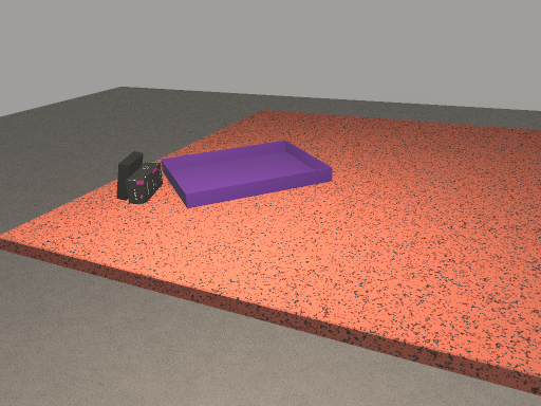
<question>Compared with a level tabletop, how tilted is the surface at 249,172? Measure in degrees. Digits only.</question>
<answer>0</answer>
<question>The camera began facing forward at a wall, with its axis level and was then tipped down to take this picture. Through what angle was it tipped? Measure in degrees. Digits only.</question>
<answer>23</answer>
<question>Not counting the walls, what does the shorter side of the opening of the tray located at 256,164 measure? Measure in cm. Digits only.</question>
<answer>26.1</answer>
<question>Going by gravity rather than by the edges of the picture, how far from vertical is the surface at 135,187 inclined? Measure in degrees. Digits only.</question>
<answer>0</answer>
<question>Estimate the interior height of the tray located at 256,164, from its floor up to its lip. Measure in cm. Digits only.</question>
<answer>3.3</answer>
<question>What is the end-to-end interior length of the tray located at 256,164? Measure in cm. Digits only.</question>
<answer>34.9</answer>
